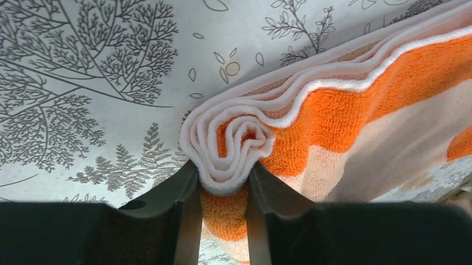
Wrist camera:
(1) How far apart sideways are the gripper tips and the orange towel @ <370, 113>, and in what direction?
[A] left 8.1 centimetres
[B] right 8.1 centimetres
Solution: [B] right 8.1 centimetres
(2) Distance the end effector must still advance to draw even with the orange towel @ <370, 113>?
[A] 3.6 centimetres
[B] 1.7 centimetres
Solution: [B] 1.7 centimetres
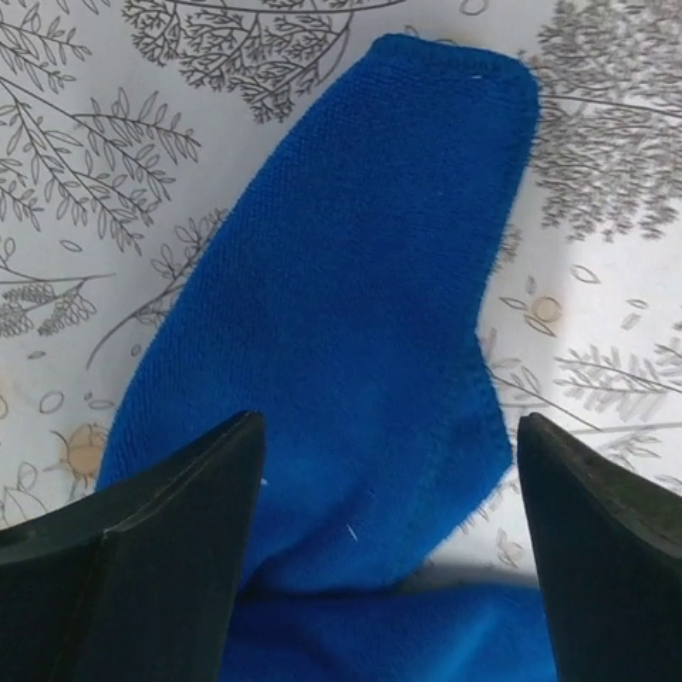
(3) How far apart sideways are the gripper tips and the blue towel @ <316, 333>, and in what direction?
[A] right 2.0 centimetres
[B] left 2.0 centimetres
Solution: [B] left 2.0 centimetres
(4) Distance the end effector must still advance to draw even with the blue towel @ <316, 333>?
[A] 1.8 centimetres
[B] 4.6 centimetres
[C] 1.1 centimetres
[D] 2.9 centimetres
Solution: [D] 2.9 centimetres
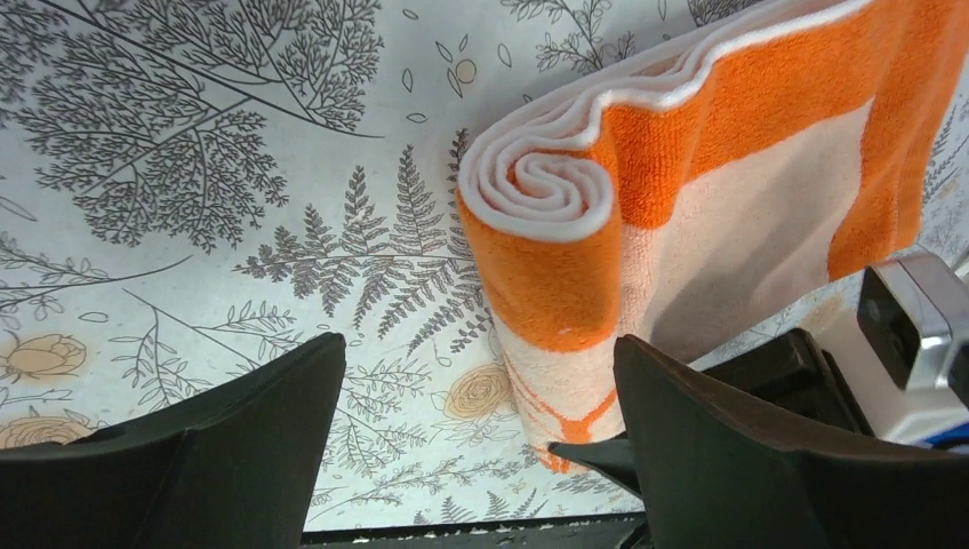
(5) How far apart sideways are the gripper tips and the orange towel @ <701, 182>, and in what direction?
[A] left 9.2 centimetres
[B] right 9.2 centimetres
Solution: [B] right 9.2 centimetres
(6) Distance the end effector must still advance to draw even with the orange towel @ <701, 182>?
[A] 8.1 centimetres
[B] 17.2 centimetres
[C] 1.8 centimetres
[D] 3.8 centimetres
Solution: [A] 8.1 centimetres
